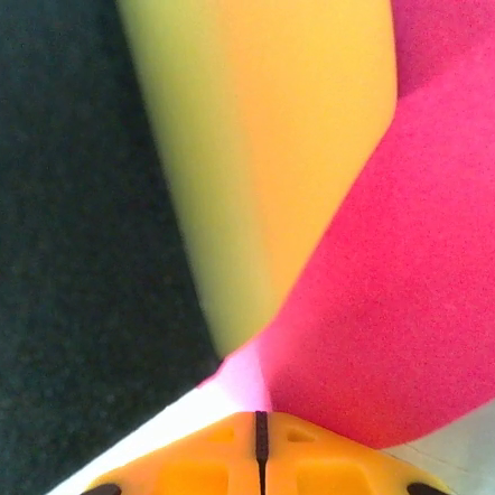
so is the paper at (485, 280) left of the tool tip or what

no

